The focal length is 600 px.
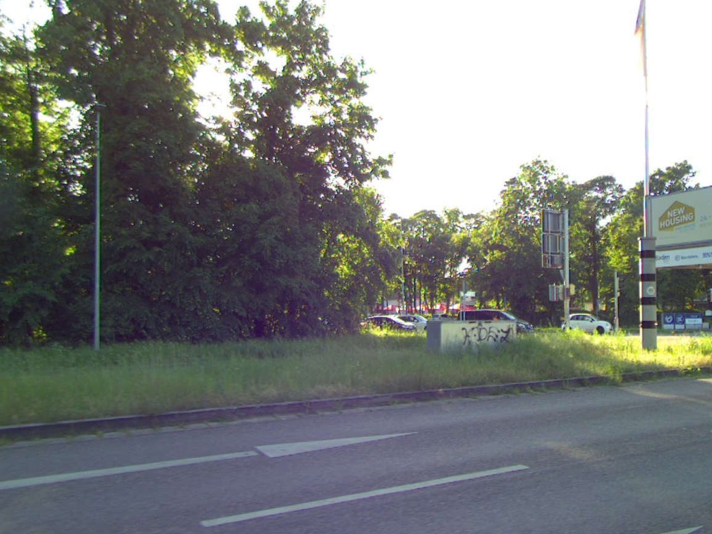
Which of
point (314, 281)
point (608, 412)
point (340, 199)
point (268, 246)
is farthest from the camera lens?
point (340, 199)

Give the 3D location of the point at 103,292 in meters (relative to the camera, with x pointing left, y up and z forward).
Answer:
(9.64, -0.96, 23.50)

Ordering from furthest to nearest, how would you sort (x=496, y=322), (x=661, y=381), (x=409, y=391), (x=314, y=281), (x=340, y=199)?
(x=340, y=199)
(x=314, y=281)
(x=496, y=322)
(x=661, y=381)
(x=409, y=391)

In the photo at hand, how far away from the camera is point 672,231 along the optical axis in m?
17.4

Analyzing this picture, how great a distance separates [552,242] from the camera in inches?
1426

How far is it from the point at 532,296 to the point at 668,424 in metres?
71.8

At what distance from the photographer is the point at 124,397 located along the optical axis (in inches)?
308

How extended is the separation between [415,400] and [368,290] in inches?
950

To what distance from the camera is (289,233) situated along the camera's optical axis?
27.5 m

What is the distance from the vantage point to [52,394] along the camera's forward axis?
7417 mm

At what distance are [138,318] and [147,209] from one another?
16.6 feet

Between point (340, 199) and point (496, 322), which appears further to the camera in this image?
point (340, 199)

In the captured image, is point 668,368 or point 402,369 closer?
point 402,369

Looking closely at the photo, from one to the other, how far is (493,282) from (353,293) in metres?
46.2

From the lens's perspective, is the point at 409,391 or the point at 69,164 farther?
the point at 69,164

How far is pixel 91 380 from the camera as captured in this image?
8.31 m

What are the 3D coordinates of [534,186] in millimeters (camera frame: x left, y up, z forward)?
(-19007, 8173, 63874)

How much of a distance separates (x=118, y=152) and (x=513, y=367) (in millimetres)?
16273

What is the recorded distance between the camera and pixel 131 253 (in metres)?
22.5

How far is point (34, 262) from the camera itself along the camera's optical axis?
78.5ft

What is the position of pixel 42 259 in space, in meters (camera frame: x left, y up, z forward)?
(11.11, 0.23, 21.90)

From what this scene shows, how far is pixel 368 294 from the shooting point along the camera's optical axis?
107ft

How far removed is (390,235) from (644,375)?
2543cm
